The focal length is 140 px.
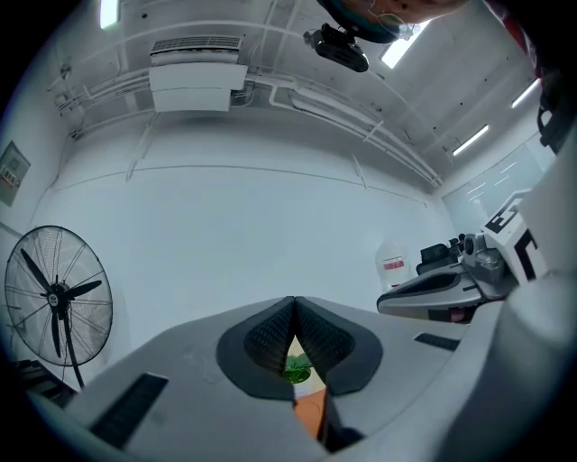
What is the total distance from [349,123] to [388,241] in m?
1.422

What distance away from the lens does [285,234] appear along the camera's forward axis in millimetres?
993

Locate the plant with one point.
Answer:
[297, 369]

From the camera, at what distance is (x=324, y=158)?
1.532 m

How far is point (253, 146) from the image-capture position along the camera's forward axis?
1226 mm

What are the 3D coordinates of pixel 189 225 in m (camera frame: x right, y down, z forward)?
(-0.674, -0.033, 0.782)

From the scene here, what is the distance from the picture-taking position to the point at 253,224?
37.01 inches

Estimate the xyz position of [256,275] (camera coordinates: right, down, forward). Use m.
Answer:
(-0.221, 0.290, 0.824)

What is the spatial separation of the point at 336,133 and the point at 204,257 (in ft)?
8.389

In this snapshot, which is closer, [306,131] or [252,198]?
[252,198]

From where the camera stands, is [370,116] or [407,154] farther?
[407,154]

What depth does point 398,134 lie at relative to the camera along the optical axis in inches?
83.65

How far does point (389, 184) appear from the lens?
1955mm

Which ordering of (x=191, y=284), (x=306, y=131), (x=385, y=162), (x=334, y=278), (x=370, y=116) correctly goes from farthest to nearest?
(x=385, y=162)
(x=306, y=131)
(x=370, y=116)
(x=334, y=278)
(x=191, y=284)

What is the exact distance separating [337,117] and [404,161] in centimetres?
165.9

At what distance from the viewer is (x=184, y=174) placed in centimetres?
88.1

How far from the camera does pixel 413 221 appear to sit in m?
1.869

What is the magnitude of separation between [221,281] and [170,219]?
1.803 ft
